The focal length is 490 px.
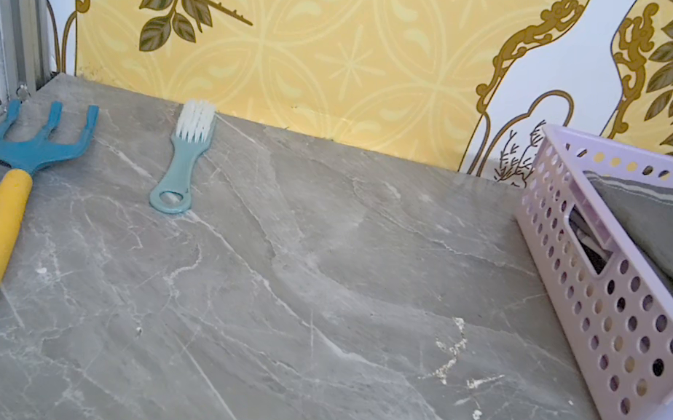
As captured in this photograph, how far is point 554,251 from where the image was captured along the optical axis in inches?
15.49

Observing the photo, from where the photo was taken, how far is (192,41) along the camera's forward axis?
19.32 inches

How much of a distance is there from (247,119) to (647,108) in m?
0.41

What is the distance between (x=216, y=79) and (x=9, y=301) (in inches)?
12.72

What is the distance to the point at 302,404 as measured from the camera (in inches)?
9.80

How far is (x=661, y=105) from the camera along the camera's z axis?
1.794 feet

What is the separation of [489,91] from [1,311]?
470 millimetres

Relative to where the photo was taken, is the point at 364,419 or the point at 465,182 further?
the point at 465,182

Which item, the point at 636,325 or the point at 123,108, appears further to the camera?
the point at 123,108

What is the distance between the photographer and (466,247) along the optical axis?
1.366 feet

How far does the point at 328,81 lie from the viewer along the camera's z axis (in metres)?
0.52

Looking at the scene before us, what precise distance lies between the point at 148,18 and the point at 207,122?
0.13 metres

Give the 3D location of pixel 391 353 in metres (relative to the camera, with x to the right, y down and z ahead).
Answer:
(0.031, 0.081, 0.297)

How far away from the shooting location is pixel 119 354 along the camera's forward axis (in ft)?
0.79

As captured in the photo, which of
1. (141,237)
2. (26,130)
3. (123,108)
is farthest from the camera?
(123,108)

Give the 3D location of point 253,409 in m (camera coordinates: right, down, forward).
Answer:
(-0.043, 0.094, 0.238)

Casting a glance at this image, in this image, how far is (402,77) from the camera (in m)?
0.52

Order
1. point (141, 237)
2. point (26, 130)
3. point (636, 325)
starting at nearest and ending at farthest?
point (636, 325)
point (141, 237)
point (26, 130)

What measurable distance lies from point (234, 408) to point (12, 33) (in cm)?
42.3

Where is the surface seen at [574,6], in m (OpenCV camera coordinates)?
(0.215, -0.174, 0.494)

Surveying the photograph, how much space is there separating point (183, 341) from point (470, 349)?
180 millimetres

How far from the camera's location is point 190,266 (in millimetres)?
307

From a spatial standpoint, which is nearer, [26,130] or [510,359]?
[510,359]
